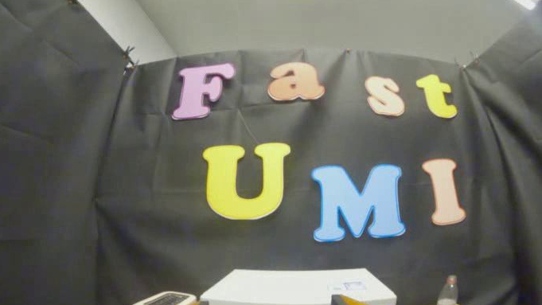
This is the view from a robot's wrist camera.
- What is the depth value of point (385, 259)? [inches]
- It's 32.9 in away.
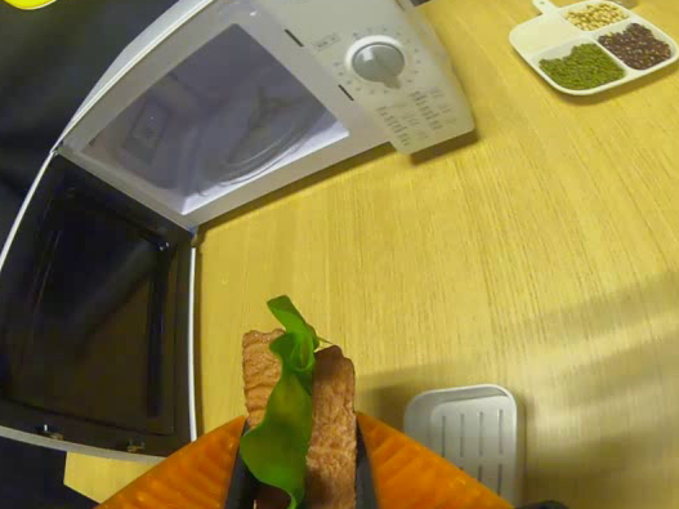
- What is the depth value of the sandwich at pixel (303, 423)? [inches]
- It's 4.7 in away.
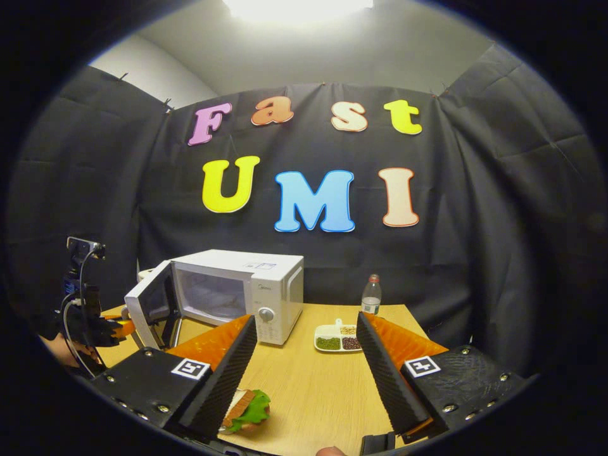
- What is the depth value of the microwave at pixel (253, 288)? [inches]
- It's 18.9 in away.
